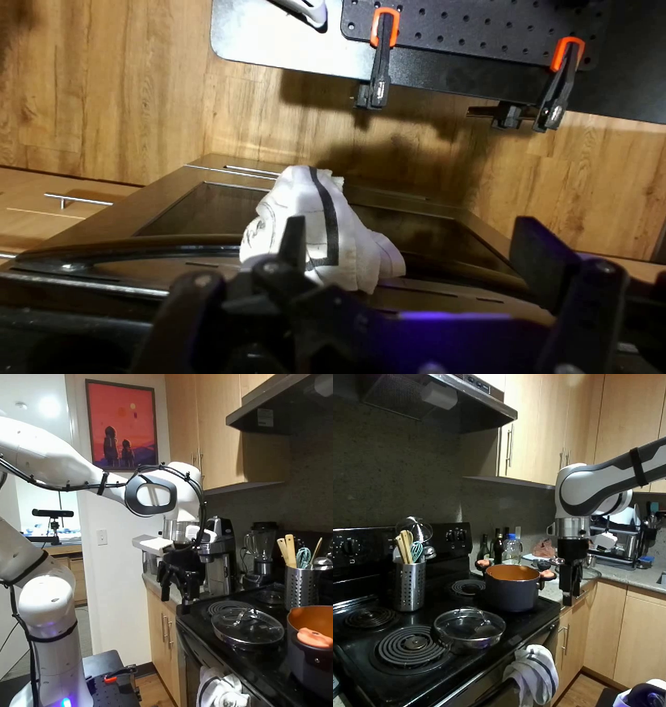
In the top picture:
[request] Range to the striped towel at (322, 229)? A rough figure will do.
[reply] The striped towel at (322, 229) sits about 40cm away.
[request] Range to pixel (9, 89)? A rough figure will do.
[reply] Pixel (9, 89) sits about 115cm away.
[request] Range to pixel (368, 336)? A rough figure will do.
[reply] Pixel (368, 336) sits about 8cm away.
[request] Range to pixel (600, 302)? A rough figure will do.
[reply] Pixel (600, 302) sits about 9cm away.
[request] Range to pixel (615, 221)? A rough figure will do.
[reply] Pixel (615, 221) sits about 140cm away.
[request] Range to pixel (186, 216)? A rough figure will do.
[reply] Pixel (186, 216) sits about 61cm away.
